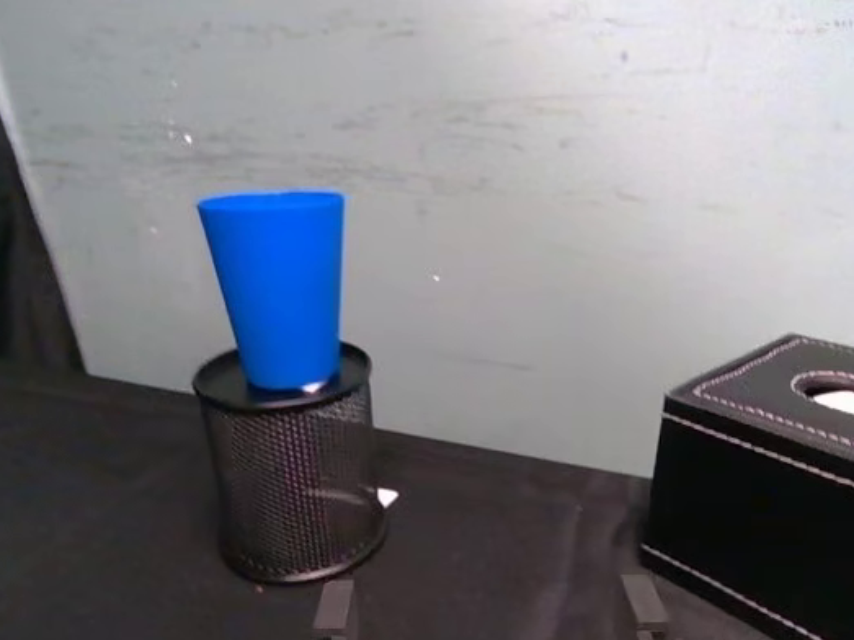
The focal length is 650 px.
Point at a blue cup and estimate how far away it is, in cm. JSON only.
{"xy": [275, 244], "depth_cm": 26.0}
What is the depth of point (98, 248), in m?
0.90
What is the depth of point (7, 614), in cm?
29.6
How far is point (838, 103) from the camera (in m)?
0.50
